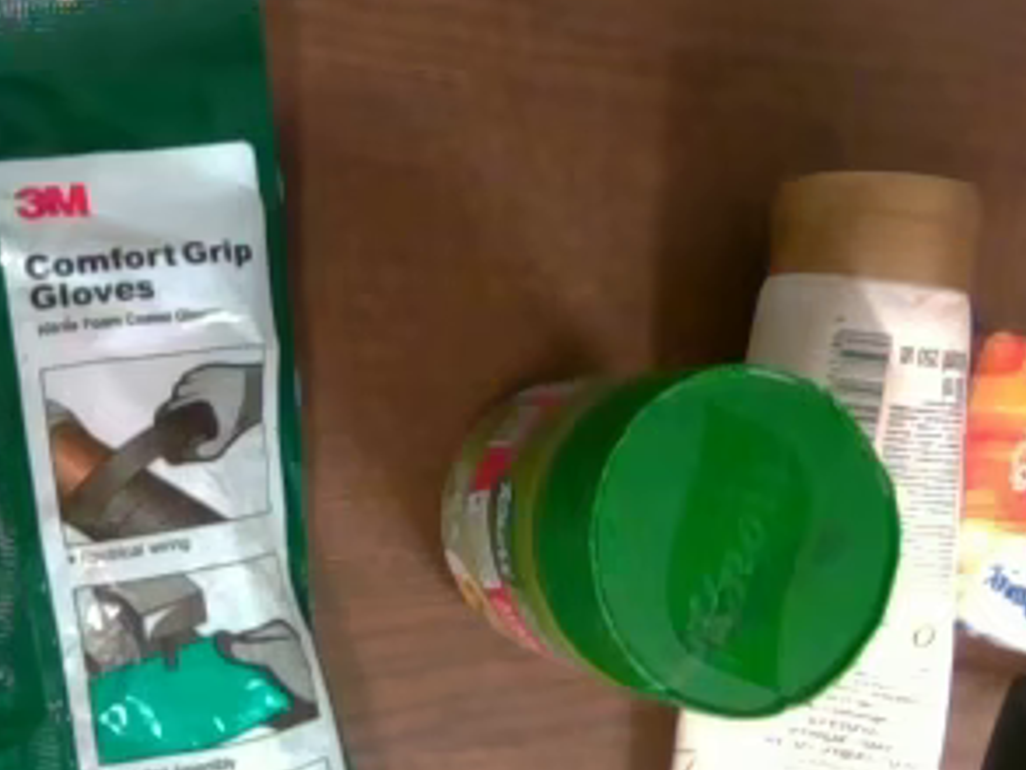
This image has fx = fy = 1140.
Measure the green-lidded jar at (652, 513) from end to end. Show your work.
Actual size ≈ 9.3 cm
Edges: (463, 450), (889, 592)
Size in pixels = √((889 − 463)² + (592 − 450)²) = 449 px
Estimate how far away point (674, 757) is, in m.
0.285
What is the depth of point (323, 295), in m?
0.282
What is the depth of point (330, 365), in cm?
28.1
